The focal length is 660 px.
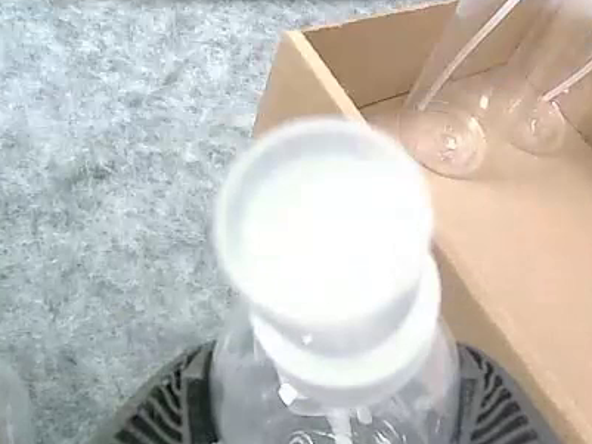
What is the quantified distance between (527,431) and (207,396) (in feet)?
0.175

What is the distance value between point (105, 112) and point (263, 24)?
0.256ft

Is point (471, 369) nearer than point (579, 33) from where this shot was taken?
Yes

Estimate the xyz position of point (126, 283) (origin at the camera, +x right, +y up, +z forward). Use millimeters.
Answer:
(-49, -18, 202)

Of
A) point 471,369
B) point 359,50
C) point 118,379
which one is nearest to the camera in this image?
point 471,369

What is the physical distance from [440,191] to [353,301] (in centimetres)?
18.4

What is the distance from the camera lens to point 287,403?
0.106 metres

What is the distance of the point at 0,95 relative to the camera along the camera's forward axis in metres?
0.225

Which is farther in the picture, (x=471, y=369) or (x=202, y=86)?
(x=202, y=86)

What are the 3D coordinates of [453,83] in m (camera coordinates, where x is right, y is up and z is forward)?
(0.065, 0.057, 0.268)

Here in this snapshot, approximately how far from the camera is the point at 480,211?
245 millimetres

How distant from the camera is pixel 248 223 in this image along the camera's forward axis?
71 mm

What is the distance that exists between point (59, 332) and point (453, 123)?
6.42 inches

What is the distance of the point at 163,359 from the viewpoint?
0.632 feet

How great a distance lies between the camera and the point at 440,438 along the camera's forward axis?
0.111m

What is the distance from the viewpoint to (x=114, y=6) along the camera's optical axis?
25.6cm

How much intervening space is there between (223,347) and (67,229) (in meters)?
0.106

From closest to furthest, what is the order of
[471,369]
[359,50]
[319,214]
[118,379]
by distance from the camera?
[319,214] < [471,369] < [118,379] < [359,50]

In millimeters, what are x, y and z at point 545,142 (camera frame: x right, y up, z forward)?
(105, 34, 273)

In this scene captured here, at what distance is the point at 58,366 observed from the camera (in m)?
0.186

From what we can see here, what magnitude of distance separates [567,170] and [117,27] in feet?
0.605

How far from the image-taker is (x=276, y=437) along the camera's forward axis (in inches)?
4.28

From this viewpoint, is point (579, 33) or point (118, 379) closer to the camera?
point (118, 379)
